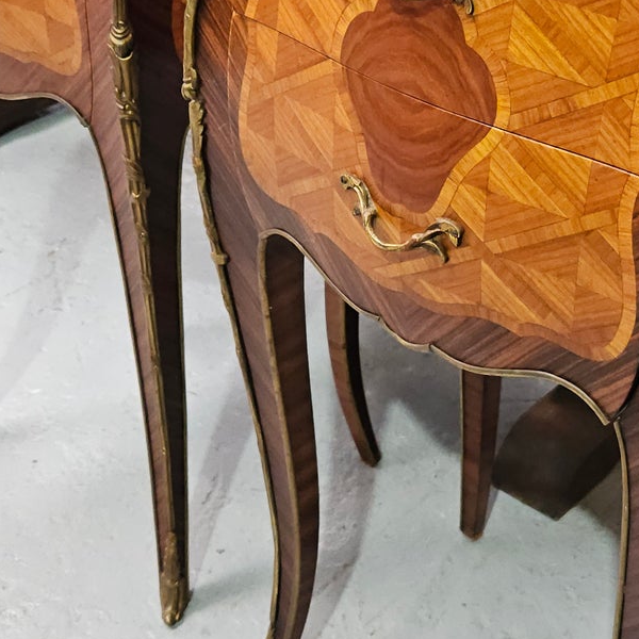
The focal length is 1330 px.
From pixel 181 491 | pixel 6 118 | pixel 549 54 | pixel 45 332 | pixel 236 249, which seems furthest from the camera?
pixel 6 118

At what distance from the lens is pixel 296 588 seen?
1.26m

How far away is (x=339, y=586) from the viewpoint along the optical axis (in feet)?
4.75

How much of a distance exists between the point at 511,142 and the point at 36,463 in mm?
962

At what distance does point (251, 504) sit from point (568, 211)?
0.84m

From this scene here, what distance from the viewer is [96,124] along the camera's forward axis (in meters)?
1.19

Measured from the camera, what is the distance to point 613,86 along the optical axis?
2.46 feet

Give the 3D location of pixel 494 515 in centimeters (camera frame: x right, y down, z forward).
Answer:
(20, 22, 152)

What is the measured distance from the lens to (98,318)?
6.05 ft

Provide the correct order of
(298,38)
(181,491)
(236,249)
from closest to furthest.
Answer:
(298,38), (236,249), (181,491)

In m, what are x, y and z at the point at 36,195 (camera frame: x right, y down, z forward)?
(-0.43, -0.19, 2.11)

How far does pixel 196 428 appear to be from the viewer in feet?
5.48

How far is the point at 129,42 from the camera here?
109cm

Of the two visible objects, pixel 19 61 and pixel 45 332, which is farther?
pixel 45 332

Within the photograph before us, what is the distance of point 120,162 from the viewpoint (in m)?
1.18

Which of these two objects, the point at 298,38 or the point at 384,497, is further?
the point at 384,497

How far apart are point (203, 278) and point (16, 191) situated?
38cm

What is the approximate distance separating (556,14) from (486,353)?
0.25 m

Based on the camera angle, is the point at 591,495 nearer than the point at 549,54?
No

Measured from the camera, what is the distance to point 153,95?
3.78 feet

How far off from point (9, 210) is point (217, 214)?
1.06 meters

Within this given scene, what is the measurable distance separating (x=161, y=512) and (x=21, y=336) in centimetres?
54

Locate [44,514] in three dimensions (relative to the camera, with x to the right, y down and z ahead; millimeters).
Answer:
(-305, 217, 1545)
